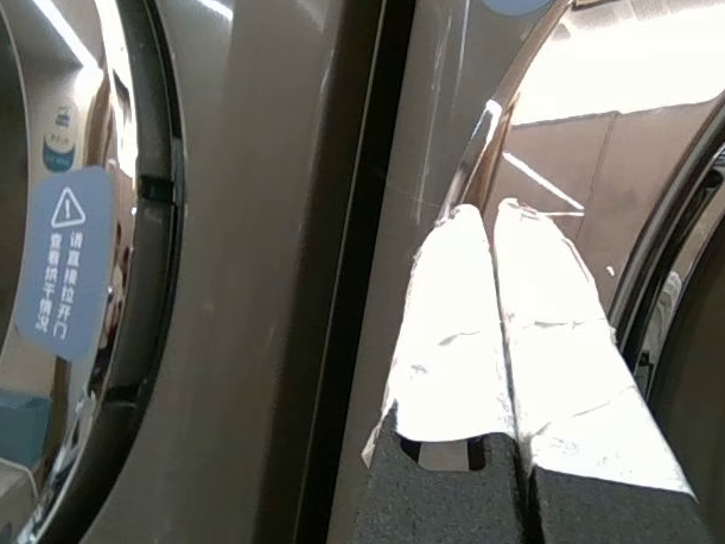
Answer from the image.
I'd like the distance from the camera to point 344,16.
38.7 cm
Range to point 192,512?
40.6 cm
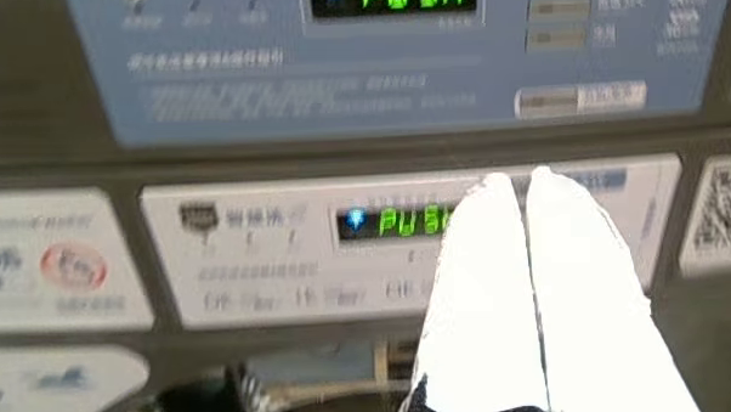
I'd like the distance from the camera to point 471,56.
35.5 cm
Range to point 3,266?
44.8 cm
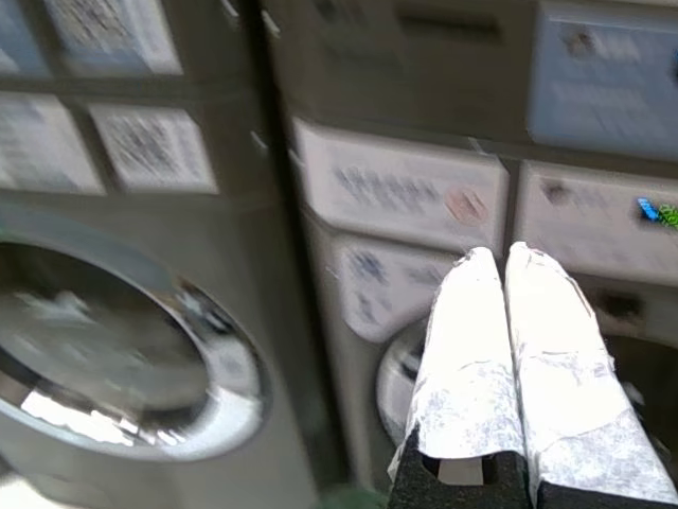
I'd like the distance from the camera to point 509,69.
51.1 cm
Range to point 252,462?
114.2 cm
